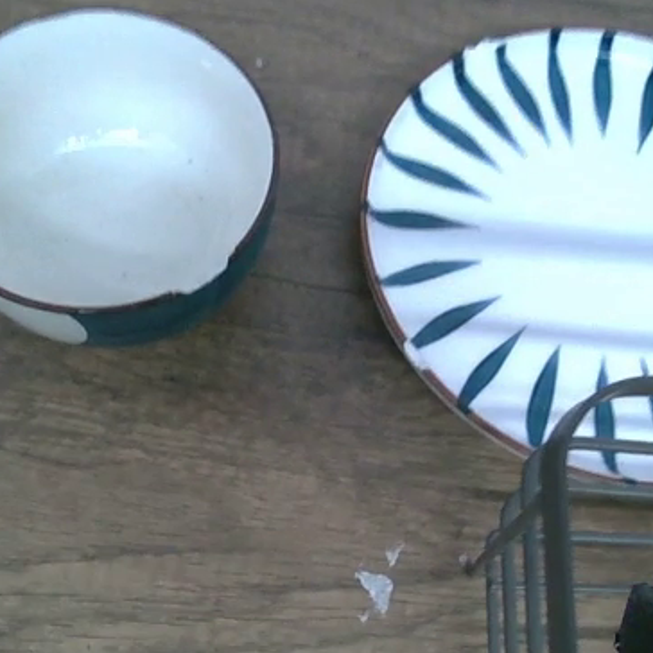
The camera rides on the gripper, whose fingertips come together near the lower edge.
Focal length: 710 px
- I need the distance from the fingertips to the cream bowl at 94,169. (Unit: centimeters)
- 22.6 centimetres away.
